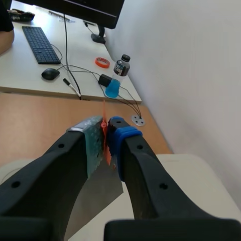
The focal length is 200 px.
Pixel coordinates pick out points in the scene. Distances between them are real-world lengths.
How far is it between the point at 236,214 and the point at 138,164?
20.41 inches

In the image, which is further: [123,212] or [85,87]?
[85,87]

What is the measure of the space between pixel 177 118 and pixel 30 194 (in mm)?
848

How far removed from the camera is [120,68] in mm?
887

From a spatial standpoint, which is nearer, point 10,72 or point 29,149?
point 29,149

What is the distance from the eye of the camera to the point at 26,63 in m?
0.94

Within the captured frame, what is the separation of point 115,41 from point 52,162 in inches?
57.06

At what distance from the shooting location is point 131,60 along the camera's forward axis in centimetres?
120.2

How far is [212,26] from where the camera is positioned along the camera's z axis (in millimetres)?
701

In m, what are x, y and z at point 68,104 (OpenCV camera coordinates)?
(-0.224, -0.071, 0.863)

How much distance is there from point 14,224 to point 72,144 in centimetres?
5.0

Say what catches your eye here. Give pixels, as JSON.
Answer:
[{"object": "plate", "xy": [97, 193]}, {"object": "orange handle", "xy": [108, 155]}]

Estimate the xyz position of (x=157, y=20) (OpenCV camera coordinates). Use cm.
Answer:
(18.9, -50.4, 97.8)

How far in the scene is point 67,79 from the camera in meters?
0.97

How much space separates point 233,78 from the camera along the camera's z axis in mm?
632

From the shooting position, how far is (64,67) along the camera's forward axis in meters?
1.02

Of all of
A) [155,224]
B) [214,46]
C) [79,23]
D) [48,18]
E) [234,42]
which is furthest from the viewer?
[79,23]

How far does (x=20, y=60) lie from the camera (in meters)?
0.94
